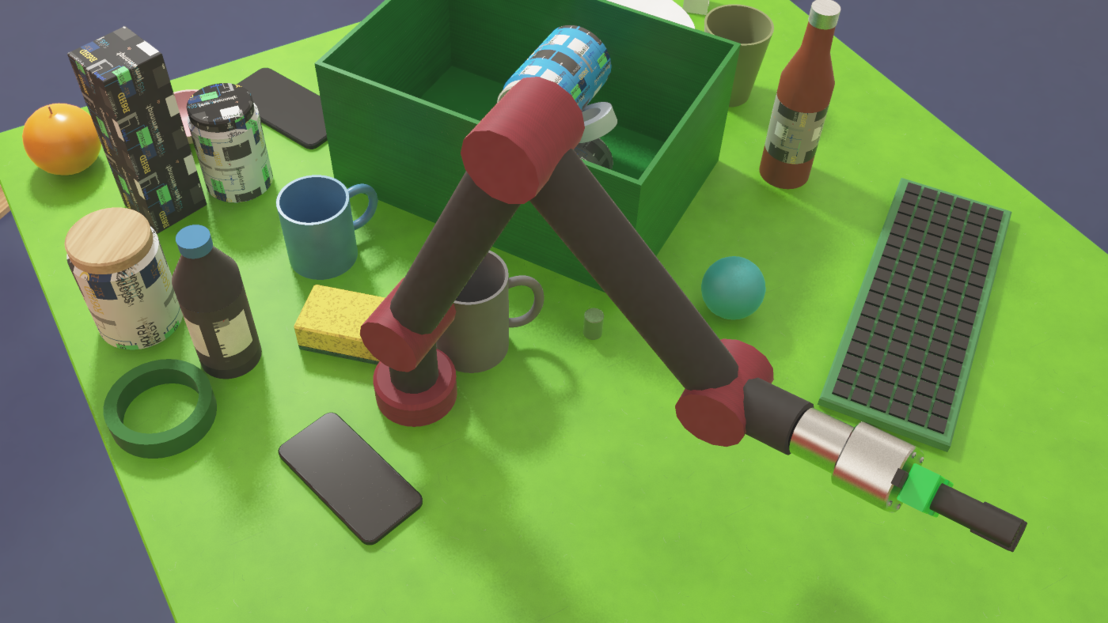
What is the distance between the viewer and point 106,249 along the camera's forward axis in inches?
40.11

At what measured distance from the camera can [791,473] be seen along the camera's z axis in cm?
103.1

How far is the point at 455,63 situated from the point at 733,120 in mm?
366

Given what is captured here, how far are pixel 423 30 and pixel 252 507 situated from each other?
2.048 ft

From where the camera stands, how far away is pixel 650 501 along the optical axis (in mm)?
1007

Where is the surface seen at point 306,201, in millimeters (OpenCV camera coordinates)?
(-269, -120, 1178)

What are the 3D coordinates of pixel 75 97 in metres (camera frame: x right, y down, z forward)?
(-1.201, -0.538, 2.723)

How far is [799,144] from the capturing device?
1234 millimetres

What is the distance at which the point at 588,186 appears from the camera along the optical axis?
2.498ft

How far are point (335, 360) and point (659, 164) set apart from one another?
0.38 meters

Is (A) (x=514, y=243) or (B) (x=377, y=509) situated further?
(A) (x=514, y=243)

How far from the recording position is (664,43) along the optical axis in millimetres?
1230

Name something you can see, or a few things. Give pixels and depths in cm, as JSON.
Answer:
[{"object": "phone", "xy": [287, 107], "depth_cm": 134.6}, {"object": "mug", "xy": [486, 319], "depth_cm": 103.9}]

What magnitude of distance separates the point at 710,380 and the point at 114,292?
57.3 centimetres

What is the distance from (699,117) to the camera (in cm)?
114.3

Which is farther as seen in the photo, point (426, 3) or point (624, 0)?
point (624, 0)

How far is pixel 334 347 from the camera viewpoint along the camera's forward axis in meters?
1.09

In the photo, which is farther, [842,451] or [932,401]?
[932,401]
